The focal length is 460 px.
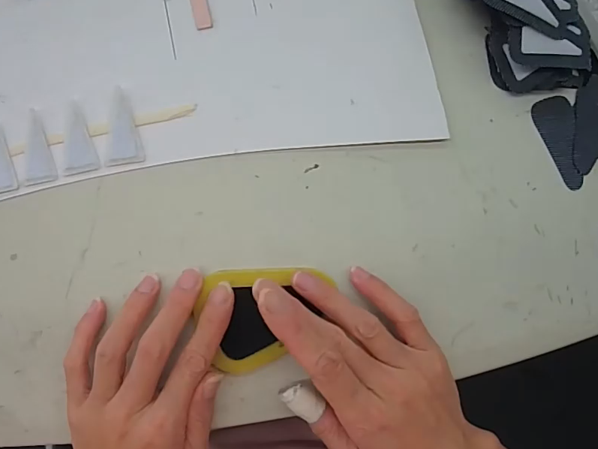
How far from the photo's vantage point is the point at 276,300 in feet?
0.767

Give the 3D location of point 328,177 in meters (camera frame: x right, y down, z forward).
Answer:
(0.018, -0.028, 0.279)

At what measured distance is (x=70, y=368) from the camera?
23.7 cm

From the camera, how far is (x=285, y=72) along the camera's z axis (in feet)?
0.902

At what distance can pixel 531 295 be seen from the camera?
11.57 inches

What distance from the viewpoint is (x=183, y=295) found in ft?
0.826

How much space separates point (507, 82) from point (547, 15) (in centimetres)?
5.8

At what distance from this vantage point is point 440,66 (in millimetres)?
287

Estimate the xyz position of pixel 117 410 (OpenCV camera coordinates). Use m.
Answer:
(-0.099, 0.104, 0.228)

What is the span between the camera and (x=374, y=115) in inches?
10.99

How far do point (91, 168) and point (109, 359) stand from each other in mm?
116

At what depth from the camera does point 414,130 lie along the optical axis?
28.3 cm

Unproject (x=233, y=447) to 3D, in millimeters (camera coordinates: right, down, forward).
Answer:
(-49, 185, 348)

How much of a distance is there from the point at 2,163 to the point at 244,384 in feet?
0.692

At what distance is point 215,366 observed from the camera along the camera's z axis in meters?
0.263

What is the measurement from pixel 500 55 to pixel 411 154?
0.103 m
